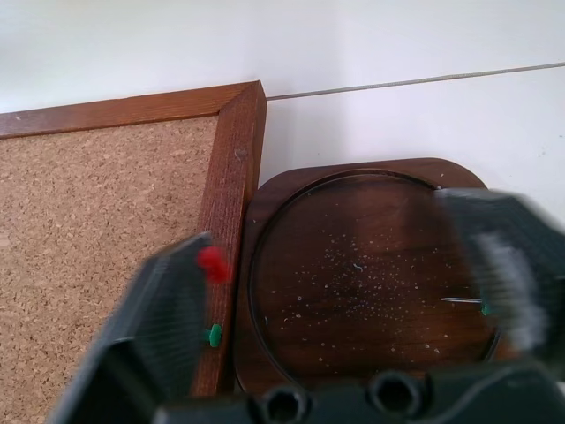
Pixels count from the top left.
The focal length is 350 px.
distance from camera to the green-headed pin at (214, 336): 116 millimeters
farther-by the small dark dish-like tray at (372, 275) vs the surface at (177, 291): 42 millimeters
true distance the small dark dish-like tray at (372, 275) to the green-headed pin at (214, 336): 57 millimeters
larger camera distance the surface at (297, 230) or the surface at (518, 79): the surface at (518, 79)
